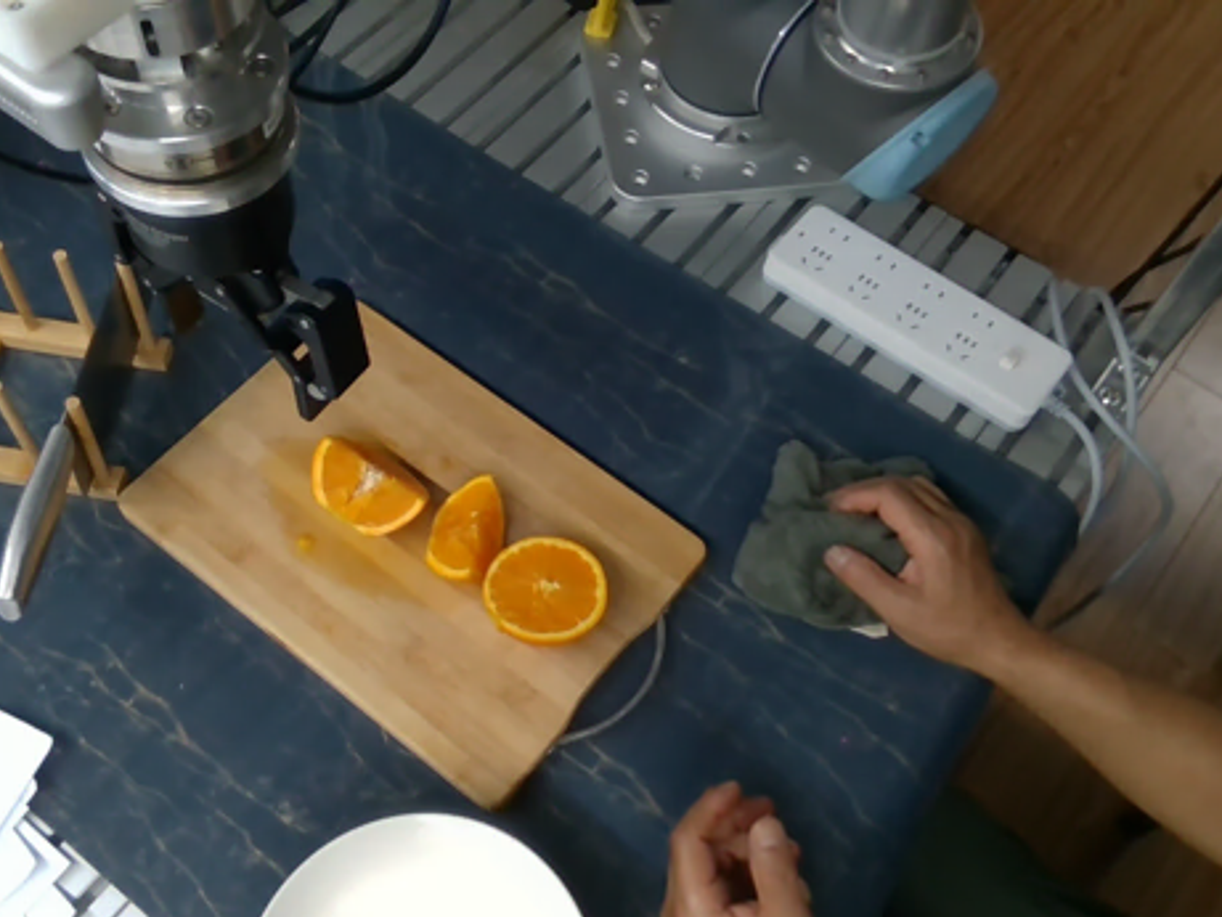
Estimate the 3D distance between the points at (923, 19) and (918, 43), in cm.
2.0
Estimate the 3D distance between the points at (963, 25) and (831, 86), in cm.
9.5
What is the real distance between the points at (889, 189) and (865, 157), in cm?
3.1
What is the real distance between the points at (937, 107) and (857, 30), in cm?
8.2
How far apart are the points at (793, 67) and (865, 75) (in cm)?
7.6
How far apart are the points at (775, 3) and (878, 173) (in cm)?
14.8
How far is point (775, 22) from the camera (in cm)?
89.8
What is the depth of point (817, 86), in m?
0.874
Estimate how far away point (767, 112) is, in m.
0.935
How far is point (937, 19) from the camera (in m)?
0.783
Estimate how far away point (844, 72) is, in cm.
84.0
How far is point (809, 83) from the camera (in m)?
0.884
